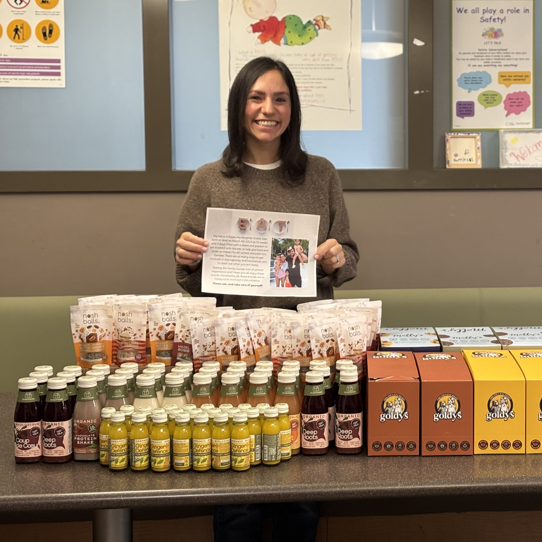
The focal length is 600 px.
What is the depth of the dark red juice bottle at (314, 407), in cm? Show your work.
Endpoints: (315, 371), (314, 454)
Actual span ≈ 19.3 cm
Span in the image = √((315 − 314)² + (454 − 371)²) = 83 px
Distance from the camera = focal length × actual span ÷ span in the image = 600 × 19.3 ÷ 83 = 139.5 cm
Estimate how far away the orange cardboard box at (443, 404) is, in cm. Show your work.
Endpoints: (442, 352), (449, 455)
Actual span ≈ 23.4 cm
Span in the image = √((449 − 442)² + (455 − 352)²) = 103 px
Distance from the camera = focal length × actual span ÷ span in the image = 600 × 23.4 ÷ 103 = 136.3 cm
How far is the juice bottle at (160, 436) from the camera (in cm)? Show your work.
Endpoints: (160, 409), (160, 471)
Actual span ≈ 13.4 cm
Span in the image = 471 − 409 = 62 px
Distance from the camera = focal length × actual span ÷ span in the image = 600 × 13.4 ÷ 62 = 129.7 cm
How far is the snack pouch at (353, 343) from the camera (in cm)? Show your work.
Endpoints: (359, 314), (359, 380)
Actual span ≈ 16.3 cm
Span in the image = 380 − 314 = 66 px
Distance from the camera = focal length × actual span ÷ span in the image = 600 × 16.3 ÷ 66 = 148.2 cm
